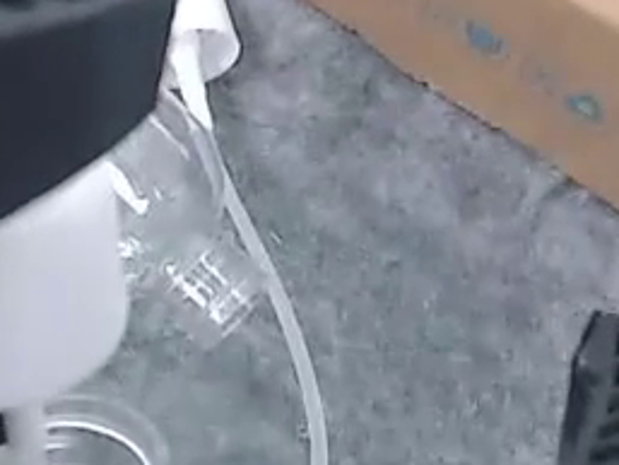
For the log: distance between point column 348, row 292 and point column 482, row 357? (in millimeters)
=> Straight line: 29 mm.
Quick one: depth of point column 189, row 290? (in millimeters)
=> Depth: 220 mm.
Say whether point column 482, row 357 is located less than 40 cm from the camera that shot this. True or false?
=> true
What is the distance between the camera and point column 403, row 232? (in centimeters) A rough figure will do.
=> Looks like 23 cm.
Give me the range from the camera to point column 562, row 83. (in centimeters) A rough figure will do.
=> Approximately 21 cm.
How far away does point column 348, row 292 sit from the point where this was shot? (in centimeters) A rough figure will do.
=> The depth is 22 cm.
